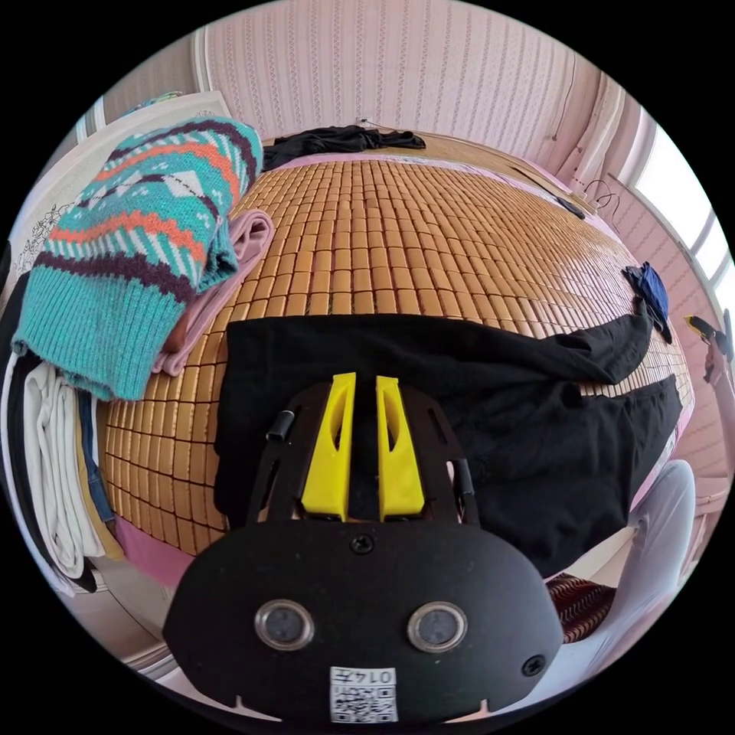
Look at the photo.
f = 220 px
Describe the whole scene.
A gripper with yellow fingers is held over a bed covered by a brown tiled mat, with a black garment laid out in front of it. A patterned teal knit and other folded clothes are piled on the left, and more dark fabric lies at the far end. The walls are pinkish, and a person's pale-clothed leg and part of another gripper show on the right.
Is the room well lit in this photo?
Yes, it is brightly lit, with strong light coming from the window area on the right.
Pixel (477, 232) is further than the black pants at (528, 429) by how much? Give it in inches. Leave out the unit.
5.9
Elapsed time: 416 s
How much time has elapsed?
416 seconds
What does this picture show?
It shows a fisheye view of a gripper with yellow fingers above a black garment on a tiled mat, with a pile of clothes to the left.
